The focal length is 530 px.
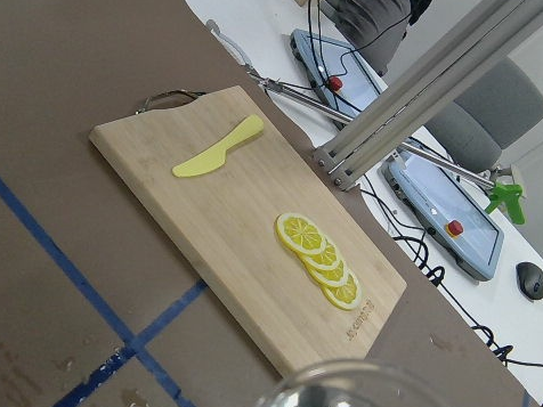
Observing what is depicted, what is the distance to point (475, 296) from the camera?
98.8cm

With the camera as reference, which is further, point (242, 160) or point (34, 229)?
point (242, 160)

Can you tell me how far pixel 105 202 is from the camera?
1.522 ft

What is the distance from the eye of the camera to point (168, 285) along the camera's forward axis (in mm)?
455

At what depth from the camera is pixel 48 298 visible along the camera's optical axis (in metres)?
0.39

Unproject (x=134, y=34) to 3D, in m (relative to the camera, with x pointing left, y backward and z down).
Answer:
(0.161, -0.624, -0.199)

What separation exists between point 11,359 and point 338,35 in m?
1.16

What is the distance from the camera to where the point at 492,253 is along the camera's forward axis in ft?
3.52

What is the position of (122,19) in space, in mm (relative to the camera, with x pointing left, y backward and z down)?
(176, -627, -217)

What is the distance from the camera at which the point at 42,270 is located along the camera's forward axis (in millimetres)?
396

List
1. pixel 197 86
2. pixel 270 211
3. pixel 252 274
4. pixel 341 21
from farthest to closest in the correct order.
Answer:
pixel 341 21 > pixel 197 86 > pixel 270 211 > pixel 252 274

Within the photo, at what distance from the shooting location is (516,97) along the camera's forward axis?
1.97 metres

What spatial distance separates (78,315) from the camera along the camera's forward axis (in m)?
0.39

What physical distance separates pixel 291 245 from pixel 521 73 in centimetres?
176.9

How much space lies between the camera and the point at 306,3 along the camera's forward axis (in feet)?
4.22

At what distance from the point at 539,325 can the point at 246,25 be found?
86.7 cm

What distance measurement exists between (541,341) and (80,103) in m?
0.99

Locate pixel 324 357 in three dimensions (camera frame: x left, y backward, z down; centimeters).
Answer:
(-5.0, -49.3, 14.3)

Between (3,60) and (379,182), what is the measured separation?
2.281 ft

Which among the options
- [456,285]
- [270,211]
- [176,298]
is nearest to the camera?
[176,298]

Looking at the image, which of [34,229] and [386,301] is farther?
[386,301]

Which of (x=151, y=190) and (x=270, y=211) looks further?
(x=270, y=211)

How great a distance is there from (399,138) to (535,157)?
2059mm
